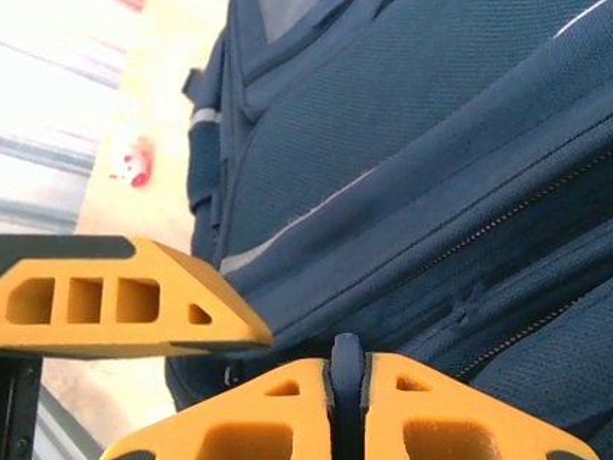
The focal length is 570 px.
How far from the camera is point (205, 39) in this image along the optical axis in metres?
0.542

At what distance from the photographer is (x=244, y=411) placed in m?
0.076

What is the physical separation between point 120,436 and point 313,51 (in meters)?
0.377

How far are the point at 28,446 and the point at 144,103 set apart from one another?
0.481m

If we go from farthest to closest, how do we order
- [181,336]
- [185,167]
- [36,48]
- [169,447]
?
1. [36,48]
2. [185,167]
3. [181,336]
4. [169,447]

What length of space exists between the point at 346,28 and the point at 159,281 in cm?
20.8

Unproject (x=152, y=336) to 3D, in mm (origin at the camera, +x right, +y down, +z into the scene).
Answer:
(-35, 24, 133)

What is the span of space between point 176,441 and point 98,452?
1.708ft

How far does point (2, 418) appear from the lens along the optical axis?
0.548 feet

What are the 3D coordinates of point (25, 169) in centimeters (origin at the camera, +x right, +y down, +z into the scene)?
(-32.6, -7.2, 67.7)

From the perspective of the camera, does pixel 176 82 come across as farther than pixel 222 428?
Yes

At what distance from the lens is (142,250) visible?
13.9 centimetres

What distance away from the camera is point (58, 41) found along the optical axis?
0.669 meters

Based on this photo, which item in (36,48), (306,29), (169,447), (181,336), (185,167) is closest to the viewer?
(169,447)

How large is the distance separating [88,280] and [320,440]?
8.8cm

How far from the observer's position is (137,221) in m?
0.565

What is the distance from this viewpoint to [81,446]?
0.556 meters

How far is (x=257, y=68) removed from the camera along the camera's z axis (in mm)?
352

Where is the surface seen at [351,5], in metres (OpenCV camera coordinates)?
(0.024, -0.122, 0.299)

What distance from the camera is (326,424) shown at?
0.071 metres

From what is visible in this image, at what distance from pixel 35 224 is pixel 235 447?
2.292 ft

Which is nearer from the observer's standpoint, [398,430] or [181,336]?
[398,430]

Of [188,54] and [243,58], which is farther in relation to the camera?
[188,54]
